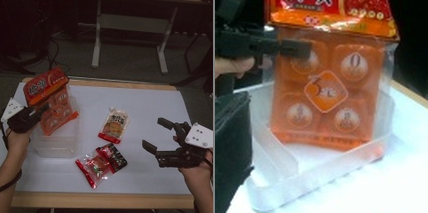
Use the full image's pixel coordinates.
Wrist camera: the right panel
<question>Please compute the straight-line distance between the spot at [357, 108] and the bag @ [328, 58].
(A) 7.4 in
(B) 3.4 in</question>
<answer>(B) 3.4 in</answer>
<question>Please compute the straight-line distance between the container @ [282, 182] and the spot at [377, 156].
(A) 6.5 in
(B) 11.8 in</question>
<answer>(A) 6.5 in</answer>
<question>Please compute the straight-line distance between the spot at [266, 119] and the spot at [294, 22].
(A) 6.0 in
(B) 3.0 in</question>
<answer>(A) 6.0 in</answer>
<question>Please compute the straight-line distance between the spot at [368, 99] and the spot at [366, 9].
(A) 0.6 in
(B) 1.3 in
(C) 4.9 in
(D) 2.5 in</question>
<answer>(C) 4.9 in</answer>
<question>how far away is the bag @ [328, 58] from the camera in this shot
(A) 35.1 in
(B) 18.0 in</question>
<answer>(B) 18.0 in</answer>
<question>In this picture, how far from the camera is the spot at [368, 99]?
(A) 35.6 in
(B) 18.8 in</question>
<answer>(B) 18.8 in</answer>
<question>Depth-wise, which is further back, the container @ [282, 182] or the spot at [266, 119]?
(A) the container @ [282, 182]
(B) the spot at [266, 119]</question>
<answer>(B) the spot at [266, 119]</answer>
